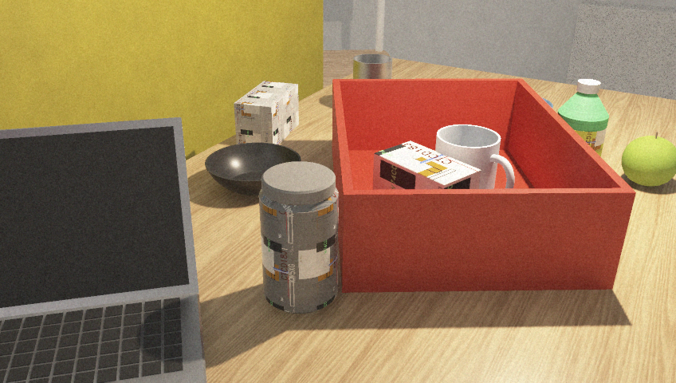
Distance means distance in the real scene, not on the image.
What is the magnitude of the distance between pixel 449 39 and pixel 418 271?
2742 mm

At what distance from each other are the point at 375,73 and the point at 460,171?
0.409m

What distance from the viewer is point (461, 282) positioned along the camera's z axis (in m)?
0.702

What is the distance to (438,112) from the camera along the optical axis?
3.365 ft

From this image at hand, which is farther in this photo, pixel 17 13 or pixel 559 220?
pixel 17 13

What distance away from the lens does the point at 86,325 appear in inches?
24.70

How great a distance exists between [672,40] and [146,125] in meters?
2.685

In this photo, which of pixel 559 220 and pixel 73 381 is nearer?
pixel 73 381

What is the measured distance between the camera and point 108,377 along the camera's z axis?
1.850ft

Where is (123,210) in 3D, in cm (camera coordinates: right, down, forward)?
(-22.1, 1.9, 66.1)

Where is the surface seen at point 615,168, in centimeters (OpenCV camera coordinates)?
(43.3, -3.5, 100.3)

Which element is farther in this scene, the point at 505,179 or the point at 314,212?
the point at 505,179

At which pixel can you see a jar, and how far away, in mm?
(299, 236), 619 mm

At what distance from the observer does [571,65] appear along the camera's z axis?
9.742 feet

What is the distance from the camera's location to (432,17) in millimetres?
3196

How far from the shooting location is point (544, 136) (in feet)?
2.928

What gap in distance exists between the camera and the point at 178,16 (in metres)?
1.183

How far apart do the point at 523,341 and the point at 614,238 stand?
156mm
